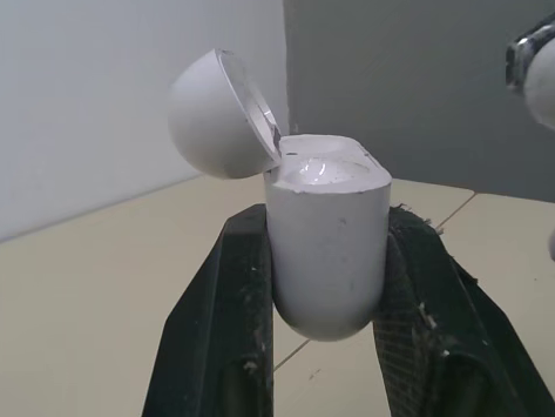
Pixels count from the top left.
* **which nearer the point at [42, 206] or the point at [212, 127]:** The point at [212, 127]
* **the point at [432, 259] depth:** 7.1 cm
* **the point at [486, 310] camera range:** 6.5 cm
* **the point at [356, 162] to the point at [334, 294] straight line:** 2.2 cm
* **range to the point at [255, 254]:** 7.3 cm
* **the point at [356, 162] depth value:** 7.6 cm
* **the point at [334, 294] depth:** 7.4 cm
